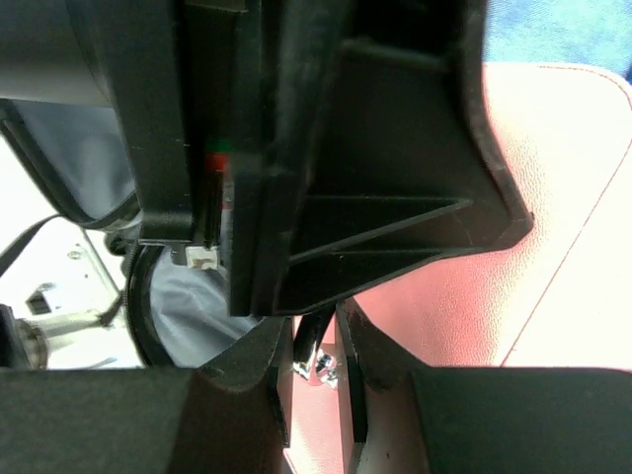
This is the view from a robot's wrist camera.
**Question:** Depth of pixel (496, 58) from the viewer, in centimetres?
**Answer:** roughly 22.0 cm

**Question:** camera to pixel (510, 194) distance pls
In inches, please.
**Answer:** roughly 3.6 in

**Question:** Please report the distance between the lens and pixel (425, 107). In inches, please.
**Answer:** roughly 2.6 in

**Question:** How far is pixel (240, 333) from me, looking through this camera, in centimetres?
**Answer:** roughly 27.8 cm

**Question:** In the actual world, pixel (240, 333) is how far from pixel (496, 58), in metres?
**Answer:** roughly 0.239 m

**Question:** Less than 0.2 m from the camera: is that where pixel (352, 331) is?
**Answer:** yes

